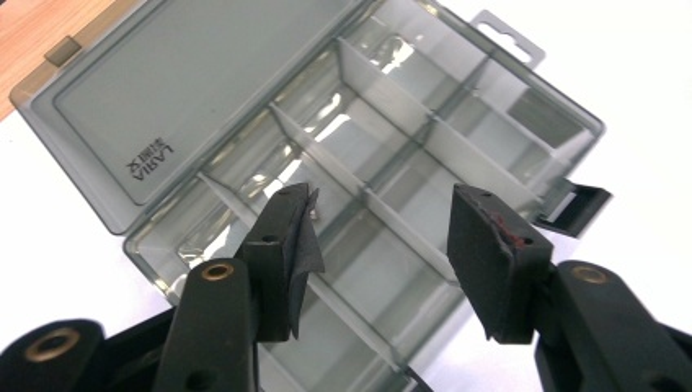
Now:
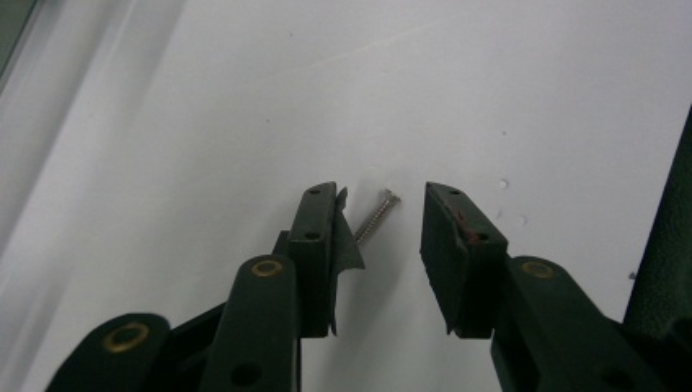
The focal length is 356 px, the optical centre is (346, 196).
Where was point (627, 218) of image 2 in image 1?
out of view
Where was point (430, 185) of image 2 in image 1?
on the gripper
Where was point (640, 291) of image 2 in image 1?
out of view
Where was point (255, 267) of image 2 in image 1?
on the gripper
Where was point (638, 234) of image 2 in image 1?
out of view
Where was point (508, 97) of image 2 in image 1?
out of view
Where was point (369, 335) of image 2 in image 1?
out of view
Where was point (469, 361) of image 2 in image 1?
out of view
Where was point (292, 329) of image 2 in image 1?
on the gripper
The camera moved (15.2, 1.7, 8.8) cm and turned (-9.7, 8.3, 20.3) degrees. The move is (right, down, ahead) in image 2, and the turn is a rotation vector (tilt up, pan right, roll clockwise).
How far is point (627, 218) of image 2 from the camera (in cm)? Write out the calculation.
In image 1: out of view, so can't triangulate
Estimated depth ≈ 12.9 cm
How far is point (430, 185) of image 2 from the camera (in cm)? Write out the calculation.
In image 1: it moves with the camera, so can't triangulate
Estimated depth ≈ 9.7 cm
